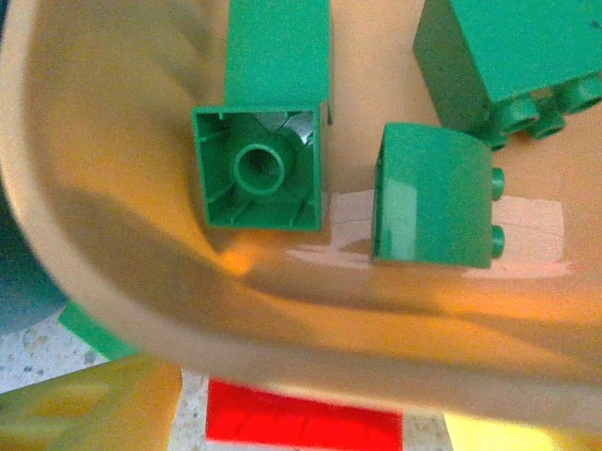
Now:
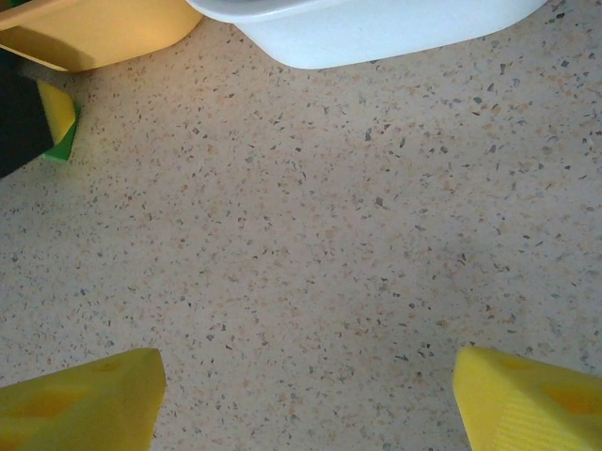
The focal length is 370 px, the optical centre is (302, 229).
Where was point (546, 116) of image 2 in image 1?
out of view
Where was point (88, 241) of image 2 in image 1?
out of view
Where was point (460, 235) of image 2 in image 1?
out of view
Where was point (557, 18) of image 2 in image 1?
out of view
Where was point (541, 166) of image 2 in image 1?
out of view
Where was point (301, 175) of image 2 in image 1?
out of view
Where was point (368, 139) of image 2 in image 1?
out of view
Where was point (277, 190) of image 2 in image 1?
out of view
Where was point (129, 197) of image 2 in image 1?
out of view
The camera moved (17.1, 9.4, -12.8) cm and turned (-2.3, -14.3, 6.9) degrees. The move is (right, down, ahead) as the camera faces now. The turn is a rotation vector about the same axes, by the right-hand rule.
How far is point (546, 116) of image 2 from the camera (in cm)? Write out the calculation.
Match in image 1: out of view, so can't triangulate
Depth by eye ≈ 14.5 cm
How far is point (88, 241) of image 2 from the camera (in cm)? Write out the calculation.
Match in image 1: out of view, so can't triangulate
Depth by eye ≈ 23.0 cm
